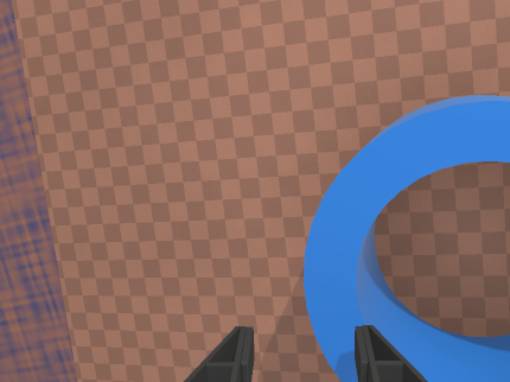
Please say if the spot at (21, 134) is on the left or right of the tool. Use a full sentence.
With the gripper as reference, the spot at (21, 134) sits to the left.
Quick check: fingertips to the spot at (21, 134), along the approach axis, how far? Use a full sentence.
The remaining forward travel before the fingers are even with the spot at (21, 134) is 10.4 cm.
